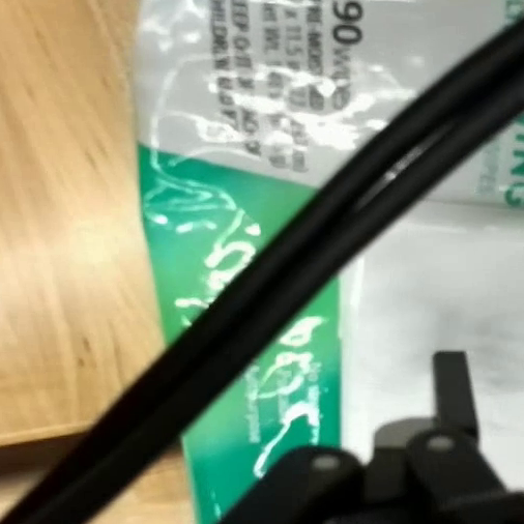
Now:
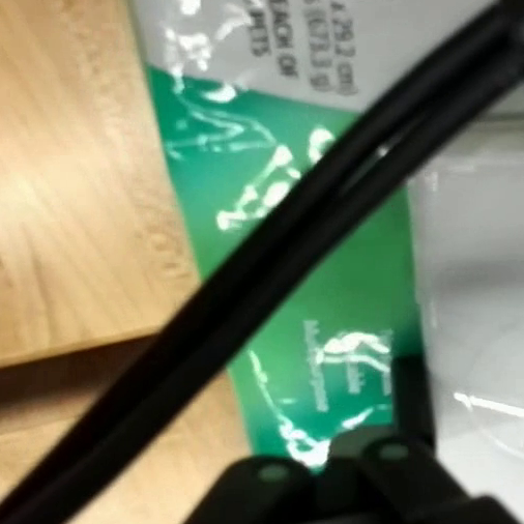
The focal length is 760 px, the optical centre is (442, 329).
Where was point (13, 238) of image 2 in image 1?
[101, 330]
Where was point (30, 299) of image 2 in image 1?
[109, 378]
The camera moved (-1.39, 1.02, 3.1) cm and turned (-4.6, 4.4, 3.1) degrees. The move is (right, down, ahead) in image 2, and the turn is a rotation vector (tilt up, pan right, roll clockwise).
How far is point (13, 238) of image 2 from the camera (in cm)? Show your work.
Same point in image 1: (101, 330)
Lens distortion: small
Corrected for the turn = (101, 330) rotated by (4.6, -4.4, -3.1) degrees = (26, 289)
Shift in y = 289 - 238 = 51 px
Pixels from centre = 289 - 329 = -40 px
Depth = (focal length × move down - pixels from centre × move ahead) / shift = (760 × 1.02 - (-40) × 3.1) / 51 = (775.2 - (-124)) / 51 = 899.2 / 51 = 17.6 cm
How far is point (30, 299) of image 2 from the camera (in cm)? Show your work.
Same point in image 1: (109, 378)
Lens distortion: small
Corrected for the turn = (109, 378) rotated by (4.6, -4.4, -3.1) degrees = (40, 338)
Shift in y = 338 - 299 = 39 px
Pixels from centre = 338 - 329 = 9 px
Depth = (focal length × move down - pixels from centre × move ahead) / shift = (760 × 1.02 - 9 × 3.1) / 39 = (775.2 - 27.9) / 39 = 747.3 / 39 = 19.2 cm
